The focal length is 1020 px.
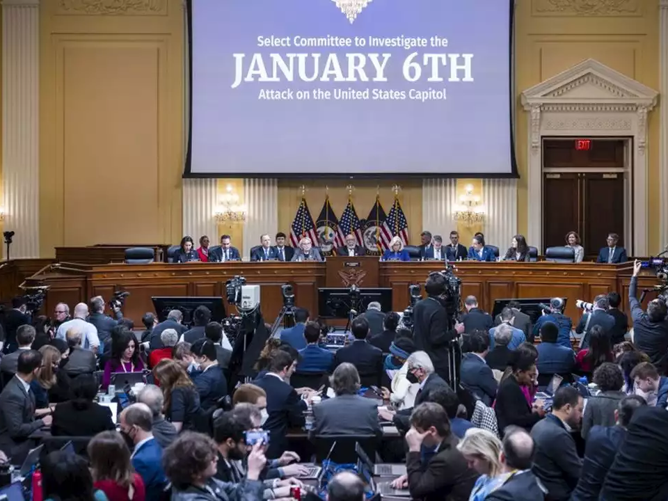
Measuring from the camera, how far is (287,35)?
17889mm

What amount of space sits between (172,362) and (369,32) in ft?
39.7

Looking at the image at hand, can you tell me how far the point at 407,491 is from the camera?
538 centimetres

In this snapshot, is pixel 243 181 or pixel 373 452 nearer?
pixel 373 452

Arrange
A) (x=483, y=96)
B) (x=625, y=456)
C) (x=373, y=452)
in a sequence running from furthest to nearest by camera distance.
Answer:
(x=483, y=96) → (x=373, y=452) → (x=625, y=456)

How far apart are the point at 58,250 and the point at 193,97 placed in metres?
3.47

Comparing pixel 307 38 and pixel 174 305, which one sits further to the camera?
pixel 307 38

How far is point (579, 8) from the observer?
59.6 ft

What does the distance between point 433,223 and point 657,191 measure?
4061mm

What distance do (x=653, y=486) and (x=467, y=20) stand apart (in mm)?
14091

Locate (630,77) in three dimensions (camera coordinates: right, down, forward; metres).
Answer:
(5.28, -3.08, 18.01)

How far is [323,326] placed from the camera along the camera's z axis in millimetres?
12883

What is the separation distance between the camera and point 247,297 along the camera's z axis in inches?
511

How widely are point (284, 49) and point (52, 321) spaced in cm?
713

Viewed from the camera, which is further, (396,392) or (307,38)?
(307,38)

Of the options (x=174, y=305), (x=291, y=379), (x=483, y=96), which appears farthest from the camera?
(x=483, y=96)

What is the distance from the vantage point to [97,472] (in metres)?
4.67

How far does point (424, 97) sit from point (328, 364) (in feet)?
31.8

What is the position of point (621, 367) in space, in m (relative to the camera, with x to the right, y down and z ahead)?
(2.03, 0.82, 7.15)

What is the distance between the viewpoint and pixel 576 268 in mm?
14802

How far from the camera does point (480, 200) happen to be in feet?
59.2

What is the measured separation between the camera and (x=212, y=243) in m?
18.2

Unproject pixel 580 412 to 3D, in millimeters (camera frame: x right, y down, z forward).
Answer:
(1353, 892, 5568)
